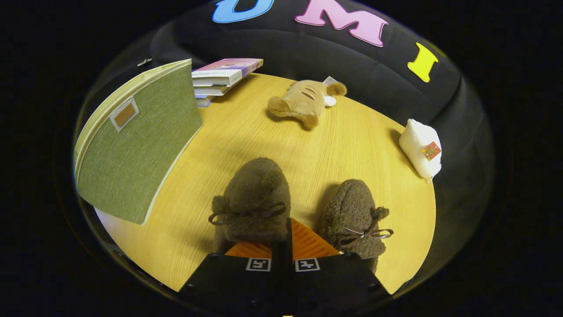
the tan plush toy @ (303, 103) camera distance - 26.9 centimetres.
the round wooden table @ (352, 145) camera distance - 29.9 centimetres.
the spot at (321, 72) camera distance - 45.9 centimetres.
